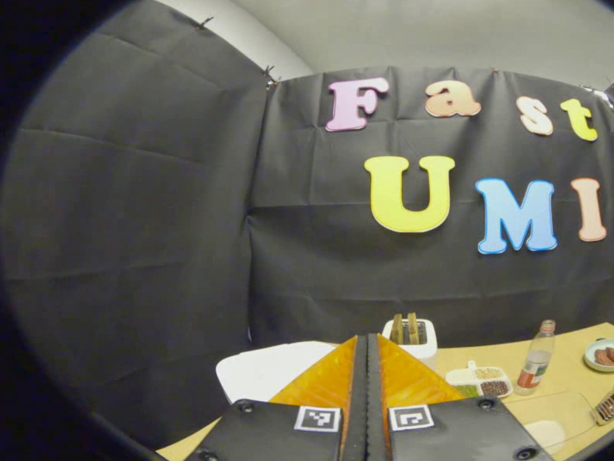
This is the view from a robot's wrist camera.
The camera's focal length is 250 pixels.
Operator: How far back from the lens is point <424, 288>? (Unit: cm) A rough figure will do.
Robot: 81 centimeters.
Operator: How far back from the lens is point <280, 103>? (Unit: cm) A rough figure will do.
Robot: 119 centimeters.
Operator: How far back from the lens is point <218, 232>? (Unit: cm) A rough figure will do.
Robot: 99 centimeters.
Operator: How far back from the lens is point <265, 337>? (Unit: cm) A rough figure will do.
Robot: 102 centimeters.
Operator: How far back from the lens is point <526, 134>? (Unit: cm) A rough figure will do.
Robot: 68 centimeters.
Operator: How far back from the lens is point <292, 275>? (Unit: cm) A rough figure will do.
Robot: 100 centimeters.
